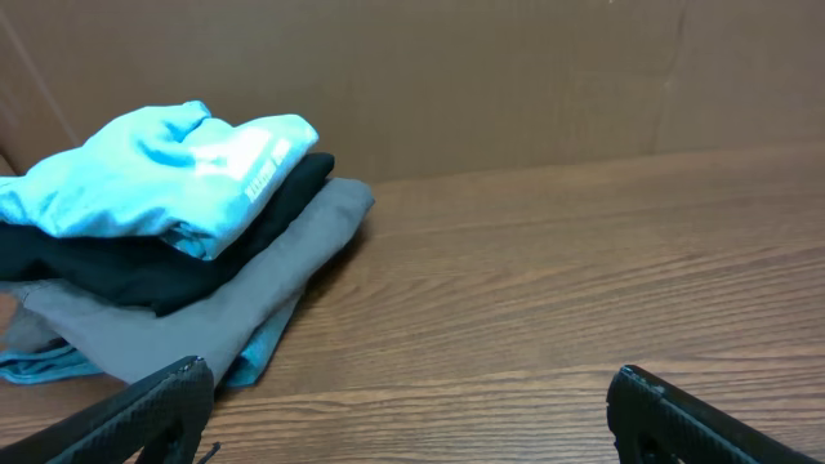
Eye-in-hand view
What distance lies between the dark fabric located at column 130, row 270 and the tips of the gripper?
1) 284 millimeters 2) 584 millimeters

1) 284 millimeters

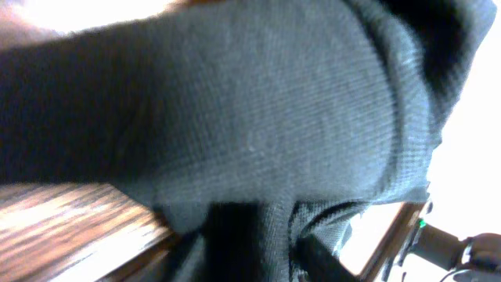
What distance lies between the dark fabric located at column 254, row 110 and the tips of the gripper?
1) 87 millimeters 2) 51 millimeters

2) 51 millimeters

